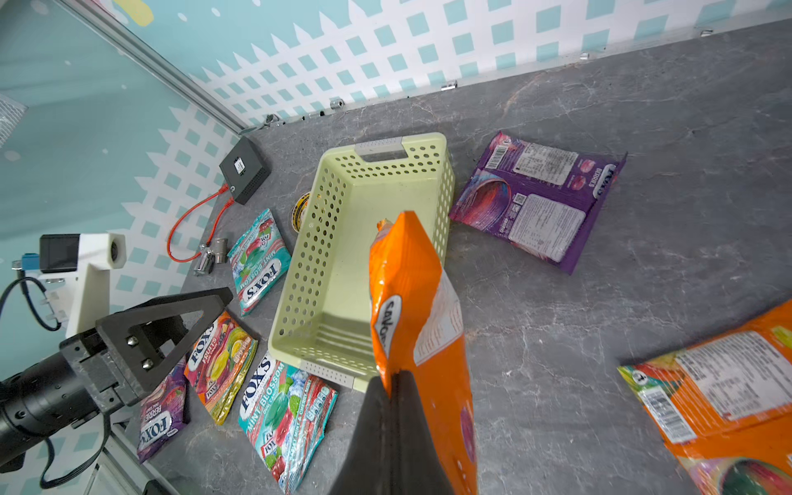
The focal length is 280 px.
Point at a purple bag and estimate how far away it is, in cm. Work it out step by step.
Position in the image: (536, 197)
Edges: (480, 159), (597, 214)
Size in the image = √((597 - 480)² + (214 - 159)²) = 129 px
Real size ≈ 15.3 cm
Distance from the camera = focal length · real size / size in the image = 280 · 15.3 / 129 = 33.2 cm
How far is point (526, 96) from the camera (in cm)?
41.4
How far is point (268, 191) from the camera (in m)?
0.630
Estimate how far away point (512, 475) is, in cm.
28.0
